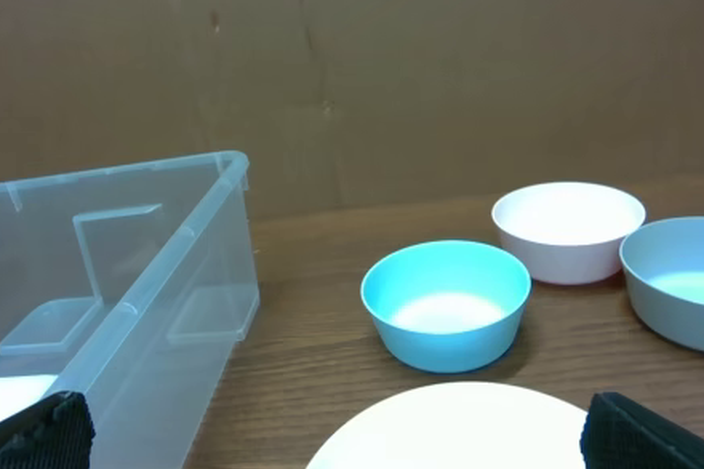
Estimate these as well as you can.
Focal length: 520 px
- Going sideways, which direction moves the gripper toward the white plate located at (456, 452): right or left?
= right
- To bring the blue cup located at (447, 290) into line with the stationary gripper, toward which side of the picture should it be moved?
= left
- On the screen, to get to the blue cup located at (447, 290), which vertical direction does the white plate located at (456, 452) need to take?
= up
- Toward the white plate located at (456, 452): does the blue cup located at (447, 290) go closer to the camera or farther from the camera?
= closer
